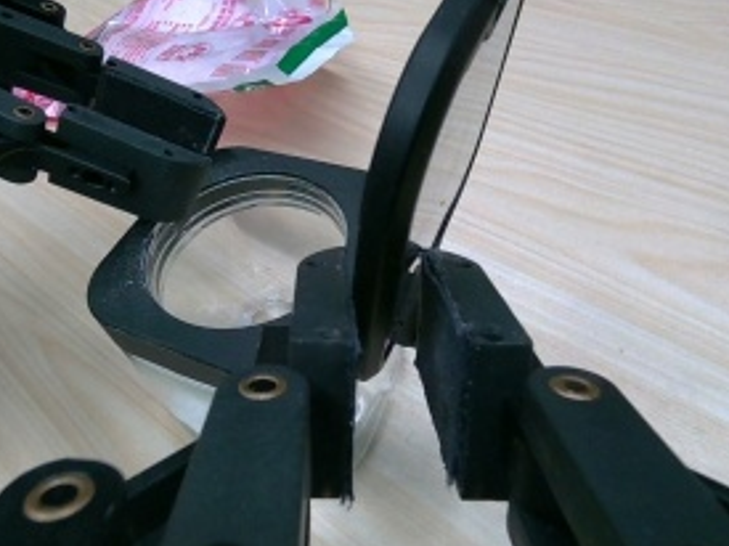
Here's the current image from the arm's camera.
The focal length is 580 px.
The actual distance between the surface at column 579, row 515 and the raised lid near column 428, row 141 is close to 1.8 inches.
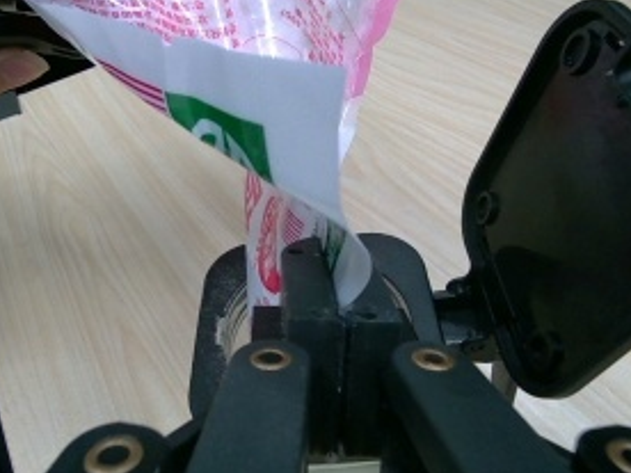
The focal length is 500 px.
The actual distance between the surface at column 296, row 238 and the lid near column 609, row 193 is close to 2.6 inches.
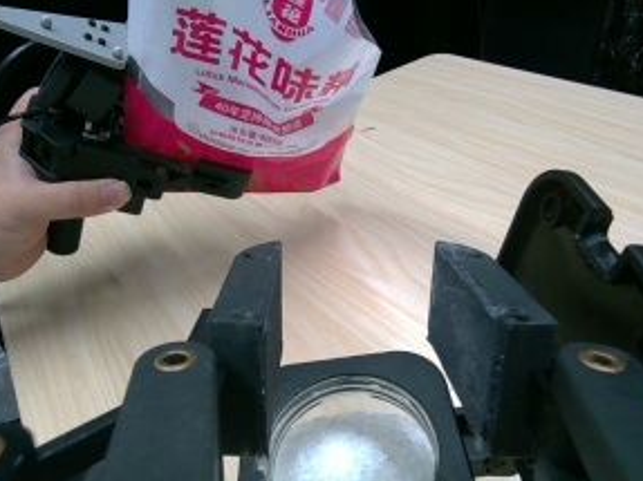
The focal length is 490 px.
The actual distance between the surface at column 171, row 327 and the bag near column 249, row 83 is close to 6.8 inches.
